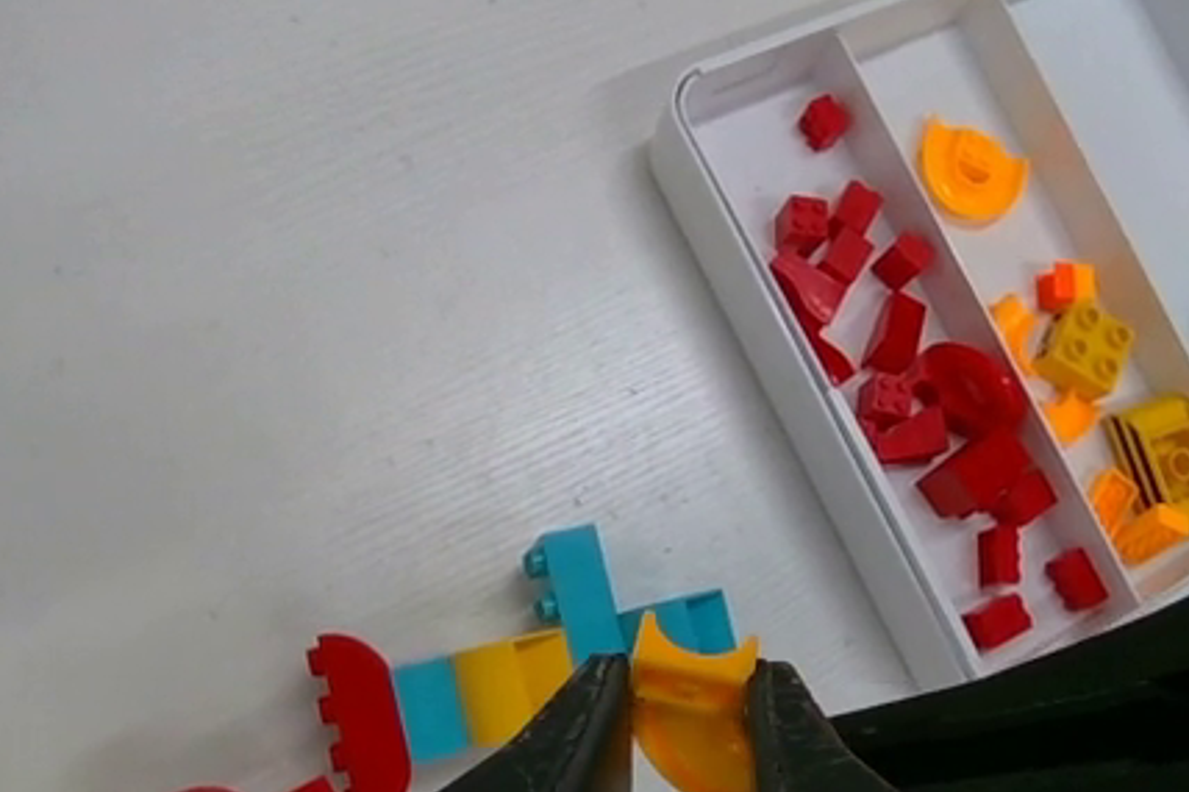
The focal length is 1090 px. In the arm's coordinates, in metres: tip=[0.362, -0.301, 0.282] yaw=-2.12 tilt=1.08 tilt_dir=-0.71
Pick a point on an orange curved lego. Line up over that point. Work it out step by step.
Orange curved lego: at (687, 693)
Going straight down, the gripper lands at: (687, 681)
Offset right in the image: about -0.002 m
Offset up in the image: about -0.002 m
Image right, in the arm's axes = (cos(yaw), sin(yaw)) = (cos(-2.12), sin(-2.12)) = (-0.522, -0.853)
Image up, in the arm's axes = (-sin(yaw), cos(yaw)) = (0.853, -0.522)
Move = offset right * image right + offset up * image up = -0.002 * (-0.522, -0.853) + (-0.002) * (0.853, -0.522) = (-0.001, 0.003) m
Goal = tip + move = (0.362, -0.301) + (-0.001, 0.003) = (0.361, -0.298) m
Length of the move = sqrt((-0.001)^2 + 0.003^2) = 0.003 m
Lined up before moving (within 0.02 m)? 0.003 < 0.02, so yes
